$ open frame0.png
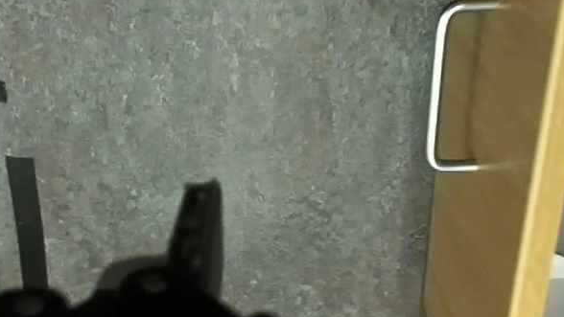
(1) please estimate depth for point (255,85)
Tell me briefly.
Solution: That's 4 ft.
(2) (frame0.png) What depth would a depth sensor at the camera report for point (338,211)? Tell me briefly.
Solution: 5 ft.
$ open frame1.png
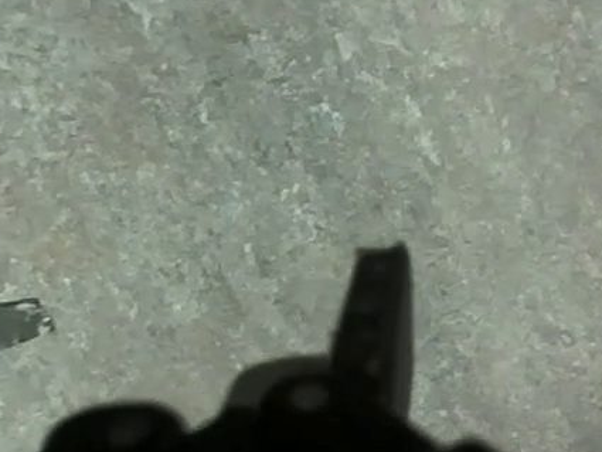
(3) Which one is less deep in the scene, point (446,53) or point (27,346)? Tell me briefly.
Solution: It's point (446,53).
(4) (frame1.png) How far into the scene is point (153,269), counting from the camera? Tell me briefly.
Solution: Roughly 3 ft.
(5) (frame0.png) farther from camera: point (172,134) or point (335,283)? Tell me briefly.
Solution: It's point (335,283).
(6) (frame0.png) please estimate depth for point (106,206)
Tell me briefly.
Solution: Maybe 4 ft.
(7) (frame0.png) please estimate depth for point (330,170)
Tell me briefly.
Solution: Looks like 4 ft.
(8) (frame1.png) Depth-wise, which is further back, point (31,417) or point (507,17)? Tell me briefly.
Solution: Point (31,417) is farther.
